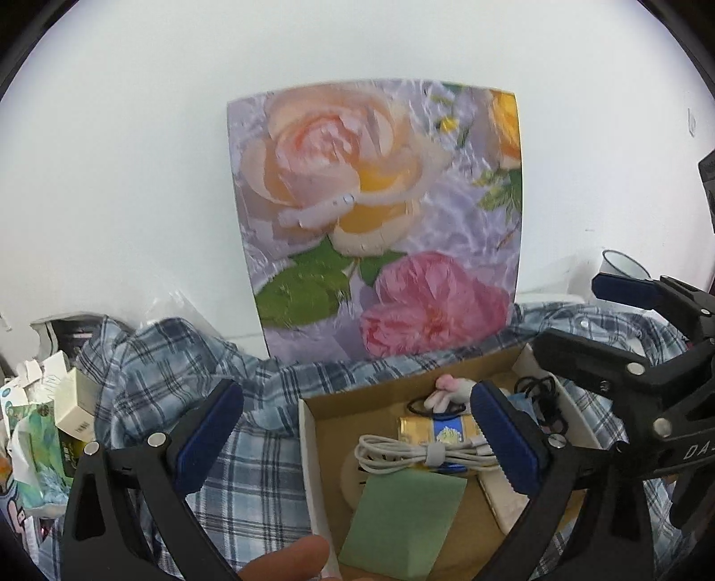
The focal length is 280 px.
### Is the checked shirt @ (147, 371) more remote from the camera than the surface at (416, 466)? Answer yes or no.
Yes

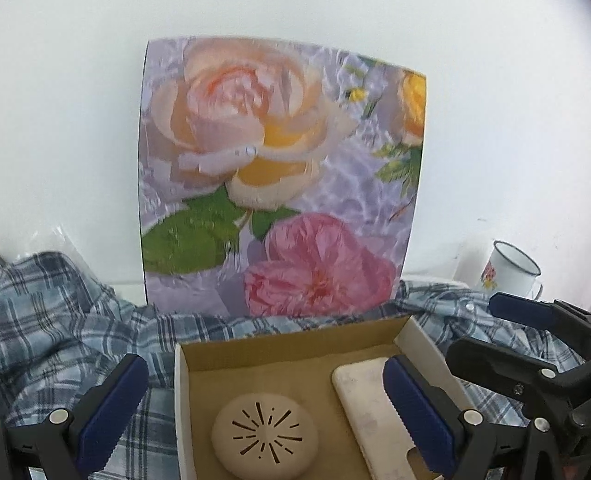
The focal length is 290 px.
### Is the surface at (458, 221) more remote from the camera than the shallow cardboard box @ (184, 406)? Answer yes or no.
Yes

